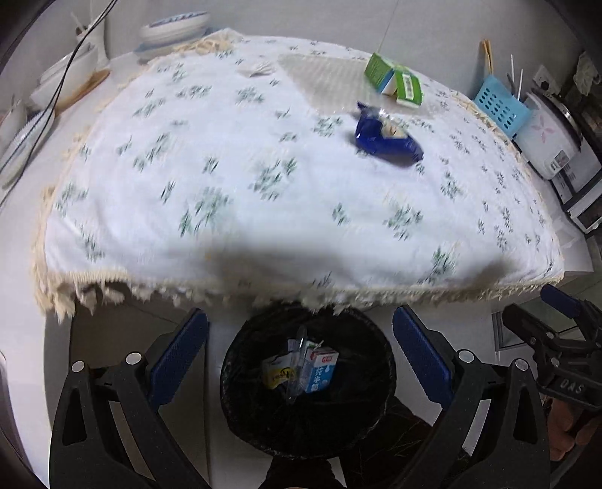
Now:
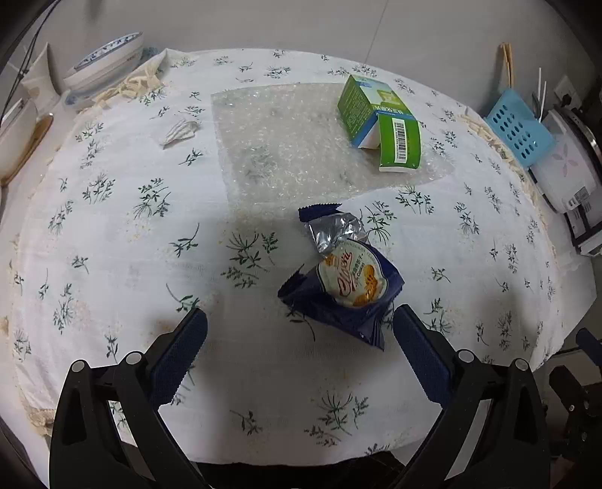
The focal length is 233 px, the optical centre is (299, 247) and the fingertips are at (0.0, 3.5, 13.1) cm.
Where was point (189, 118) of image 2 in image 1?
[267, 63]
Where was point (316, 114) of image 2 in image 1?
[352, 74]
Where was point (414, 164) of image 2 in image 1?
[418, 101]
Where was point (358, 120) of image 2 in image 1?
[381, 76]
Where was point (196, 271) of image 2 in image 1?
[292, 125]
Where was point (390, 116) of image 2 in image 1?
[401, 73]
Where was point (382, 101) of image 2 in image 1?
[395, 66]
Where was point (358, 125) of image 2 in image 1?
[381, 79]
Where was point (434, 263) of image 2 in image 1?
[440, 154]
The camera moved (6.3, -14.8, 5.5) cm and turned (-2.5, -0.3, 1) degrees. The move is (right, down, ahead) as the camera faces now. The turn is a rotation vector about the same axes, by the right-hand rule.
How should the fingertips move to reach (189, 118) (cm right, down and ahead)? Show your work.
Match in image 1: (267, 63)
Lens distortion: too large to triangulate
Depth ≈ 18.3 cm
Right of the camera ≈ -10.7 cm
Down from the camera ≈ -12.7 cm
From the fingertips = (right, down, depth) - fingertips = (-10.7, -12.7, 18.3) - (0.0, 3.5, 13.1) = (-10.7, -16.2, 5.2) cm
Would the fingertips close on that exact spot? no
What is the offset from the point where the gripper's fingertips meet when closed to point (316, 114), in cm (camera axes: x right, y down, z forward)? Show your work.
Match in image 1: (352, 74)
Lens distortion: too large to triangulate
Depth ≈ 23.0 cm
Right of the camera ≈ 2.0 cm
Down from the camera ≈ -14.9 cm
From the fingertips = (right, down, depth) - fingertips = (2.0, -14.9, 23.0) - (0.0, 3.5, 13.1) = (2.0, -18.4, 9.9) cm
Would the fingertips close on that exact spot? no
